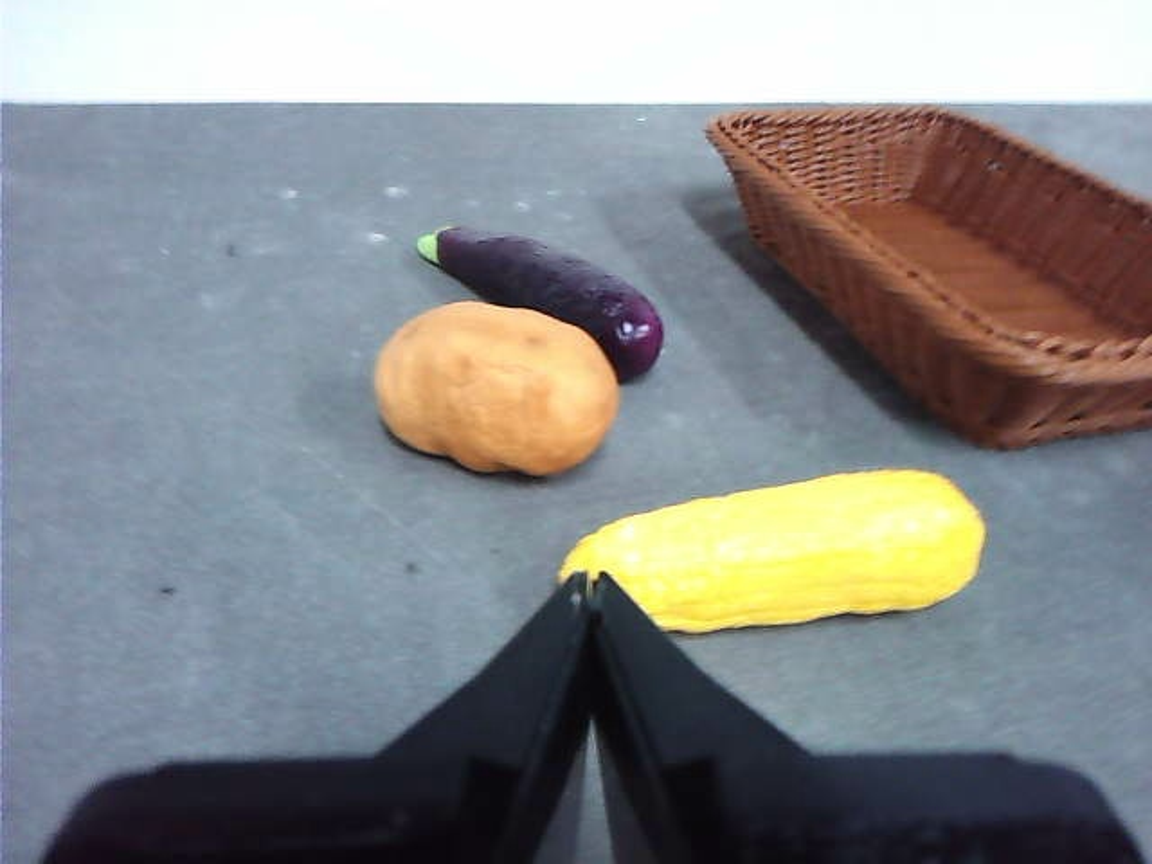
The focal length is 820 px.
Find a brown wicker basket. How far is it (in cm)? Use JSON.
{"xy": [1008, 386], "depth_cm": 31.0}
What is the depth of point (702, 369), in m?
0.39
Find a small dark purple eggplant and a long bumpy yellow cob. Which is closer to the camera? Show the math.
Small dark purple eggplant: at (549, 294), depth ≈ 37.2 cm
Long bumpy yellow cob: at (791, 549), depth ≈ 24.1 cm
Compare the depths: 24.1 < 37.2
Closer to the camera: long bumpy yellow cob
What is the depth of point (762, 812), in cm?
5.3
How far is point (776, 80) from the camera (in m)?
0.76
